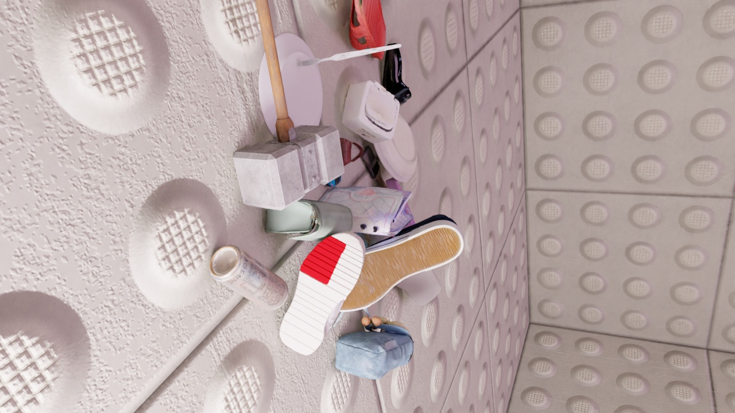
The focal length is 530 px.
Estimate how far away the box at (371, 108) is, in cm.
105.0
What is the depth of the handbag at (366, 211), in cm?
97.4
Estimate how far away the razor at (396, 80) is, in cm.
118.8
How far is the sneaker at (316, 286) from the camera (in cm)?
88.3
